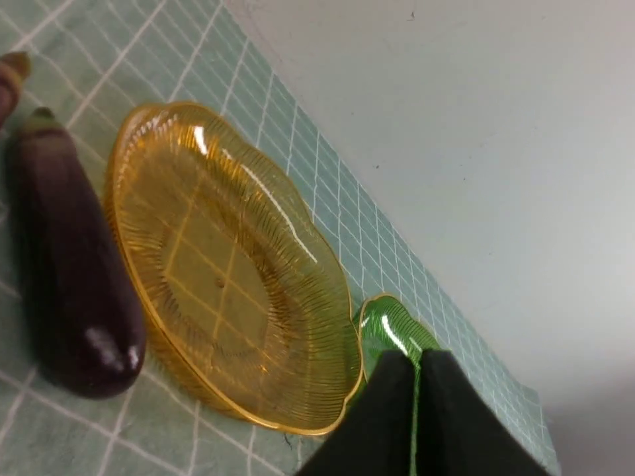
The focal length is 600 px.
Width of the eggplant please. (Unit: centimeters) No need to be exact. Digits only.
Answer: 4
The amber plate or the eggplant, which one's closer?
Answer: eggplant
